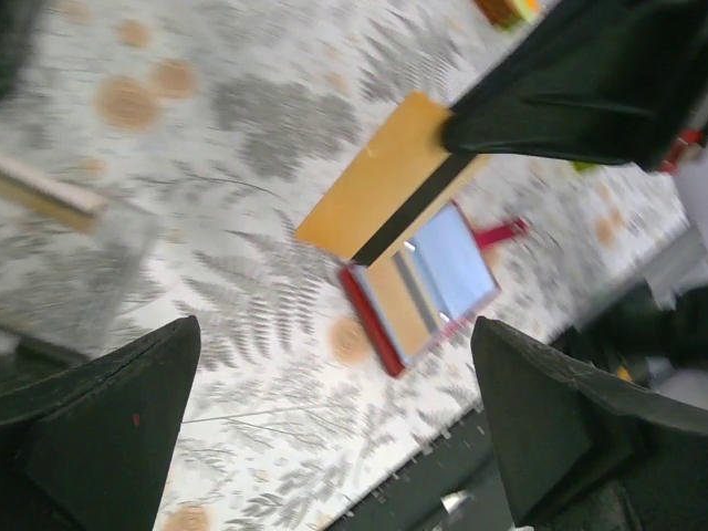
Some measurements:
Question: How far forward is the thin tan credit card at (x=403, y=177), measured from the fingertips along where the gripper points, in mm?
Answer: about 80 millimeters

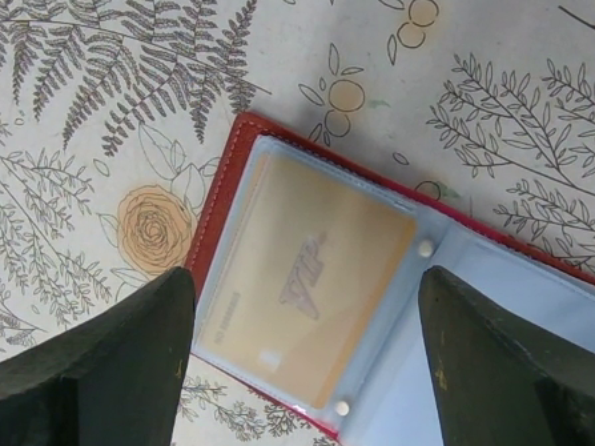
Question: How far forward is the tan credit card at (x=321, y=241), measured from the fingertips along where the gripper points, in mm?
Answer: about 39 millimeters

